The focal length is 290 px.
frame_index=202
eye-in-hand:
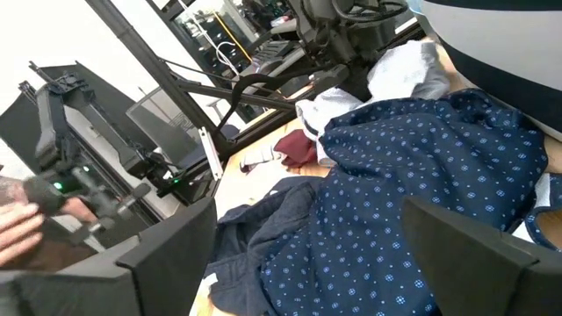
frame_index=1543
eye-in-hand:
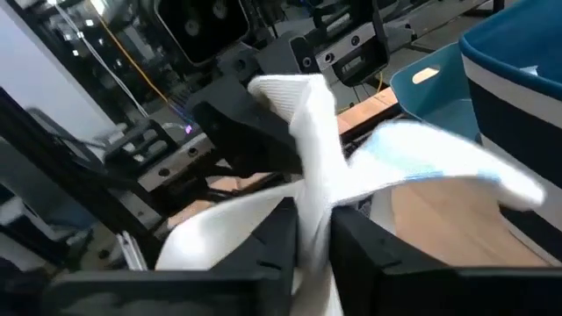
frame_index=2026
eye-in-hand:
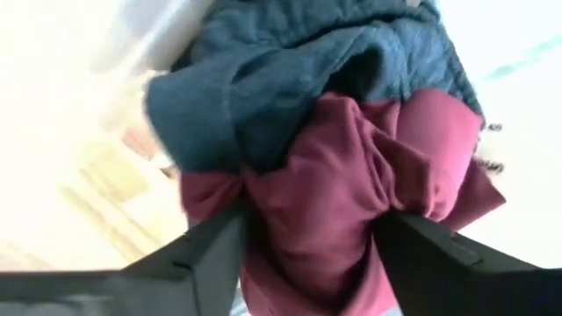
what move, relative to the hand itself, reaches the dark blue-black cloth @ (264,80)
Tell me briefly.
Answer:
1.7 centimetres left, 4.7 centimetres up and 0.3 centimetres forward.
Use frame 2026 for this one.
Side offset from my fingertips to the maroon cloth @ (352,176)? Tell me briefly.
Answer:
1.0 centimetres right or so.
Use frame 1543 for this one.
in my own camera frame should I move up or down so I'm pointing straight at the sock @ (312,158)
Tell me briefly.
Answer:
Direction: up.
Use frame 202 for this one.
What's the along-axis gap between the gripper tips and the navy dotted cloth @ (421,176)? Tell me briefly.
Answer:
About 10.5 centimetres, forward only.
